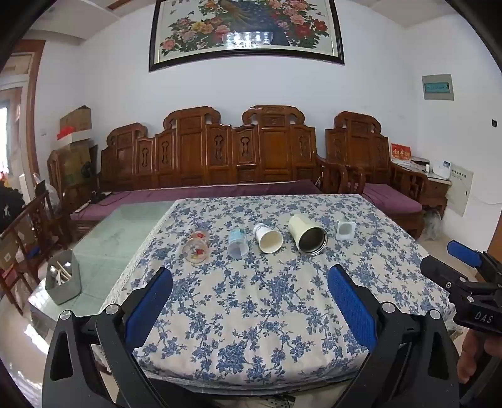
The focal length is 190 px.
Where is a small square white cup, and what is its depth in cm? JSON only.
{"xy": [345, 230], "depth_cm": 57.2}
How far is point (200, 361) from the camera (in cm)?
25.4
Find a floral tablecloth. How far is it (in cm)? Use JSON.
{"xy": [251, 301], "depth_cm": 38.7}
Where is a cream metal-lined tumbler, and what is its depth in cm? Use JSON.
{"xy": [308, 234], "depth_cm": 52.9}
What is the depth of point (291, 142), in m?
1.51
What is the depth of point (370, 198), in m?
1.12
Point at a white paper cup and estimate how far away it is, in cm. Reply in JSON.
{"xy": [267, 238], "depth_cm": 53.0}
